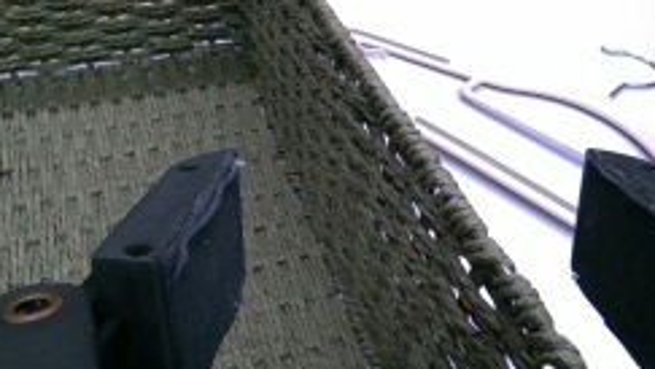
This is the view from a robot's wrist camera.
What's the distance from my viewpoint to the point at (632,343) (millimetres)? 87 mm
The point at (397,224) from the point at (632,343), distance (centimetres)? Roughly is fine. 10 cm
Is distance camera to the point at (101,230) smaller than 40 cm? Yes
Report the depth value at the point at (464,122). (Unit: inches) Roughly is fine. 15 in
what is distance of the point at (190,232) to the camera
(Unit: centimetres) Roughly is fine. 8 cm
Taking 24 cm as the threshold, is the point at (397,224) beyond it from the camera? No
